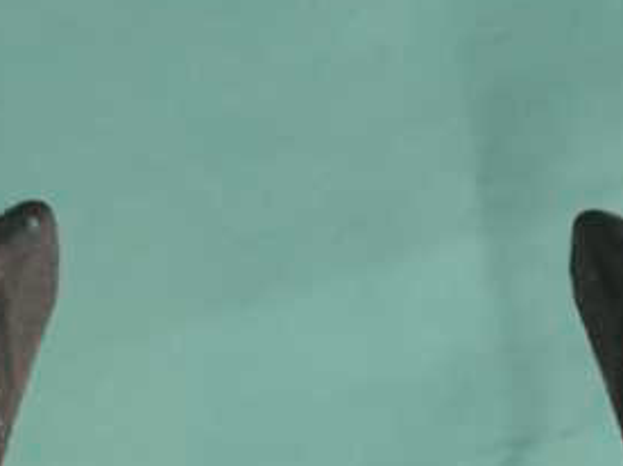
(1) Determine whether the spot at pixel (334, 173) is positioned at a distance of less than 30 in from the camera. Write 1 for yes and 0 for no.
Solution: 1
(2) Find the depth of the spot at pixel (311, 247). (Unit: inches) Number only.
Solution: 16.5
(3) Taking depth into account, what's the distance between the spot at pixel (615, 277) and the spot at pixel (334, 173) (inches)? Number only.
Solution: 10.5
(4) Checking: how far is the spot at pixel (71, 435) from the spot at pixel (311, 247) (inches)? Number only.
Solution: 3.5
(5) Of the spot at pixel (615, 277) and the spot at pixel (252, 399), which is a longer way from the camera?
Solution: spot at pixel (252, 399)
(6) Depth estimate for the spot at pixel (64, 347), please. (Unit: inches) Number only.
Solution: 16.3
